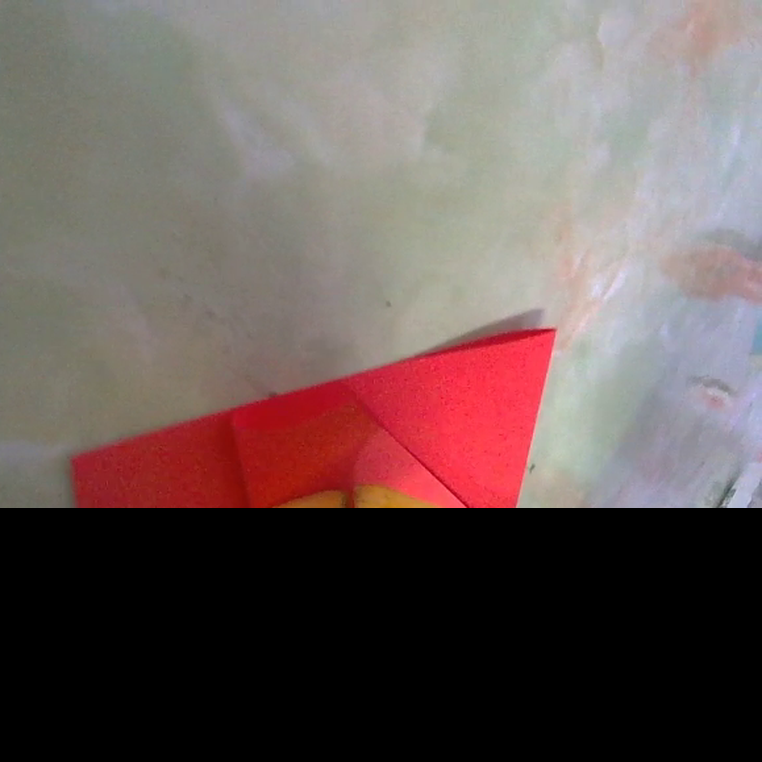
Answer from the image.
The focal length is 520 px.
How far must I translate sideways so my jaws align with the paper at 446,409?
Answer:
Right: 19 mm
